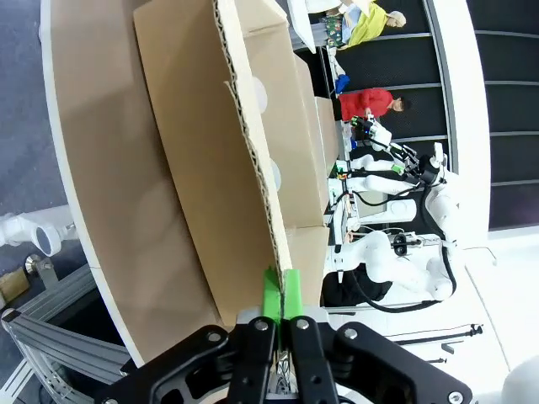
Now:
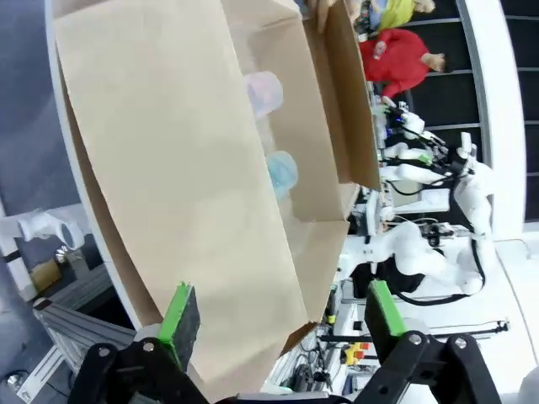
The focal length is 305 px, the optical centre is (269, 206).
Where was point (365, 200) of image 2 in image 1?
[332, 211]
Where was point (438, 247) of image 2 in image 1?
[405, 255]
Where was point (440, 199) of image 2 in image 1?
[405, 210]
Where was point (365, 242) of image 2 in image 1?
[336, 251]
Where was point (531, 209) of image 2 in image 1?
[496, 218]
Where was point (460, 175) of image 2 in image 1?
[431, 184]
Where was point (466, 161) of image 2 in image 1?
[438, 170]
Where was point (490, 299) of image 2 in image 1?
[461, 304]
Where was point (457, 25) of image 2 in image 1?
[428, 40]
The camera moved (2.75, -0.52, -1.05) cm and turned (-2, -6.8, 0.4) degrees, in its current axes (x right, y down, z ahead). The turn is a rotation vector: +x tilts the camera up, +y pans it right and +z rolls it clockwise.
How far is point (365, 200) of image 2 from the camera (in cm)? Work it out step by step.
Match in image 1: (332, 211)
Lens distortion: small
Corrected for the turn = (332, 211) rotated by (2, 6.8, -0.4) degrees = (371, 200)
Shift in x = 371 − 365 = 6 px, too small to triangulate
Depth ≈ 236.8 cm
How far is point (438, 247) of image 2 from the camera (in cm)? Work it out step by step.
Match in image 1: (405, 255)
Lens distortion: too large to triangulate
Depth ≈ 207.5 cm
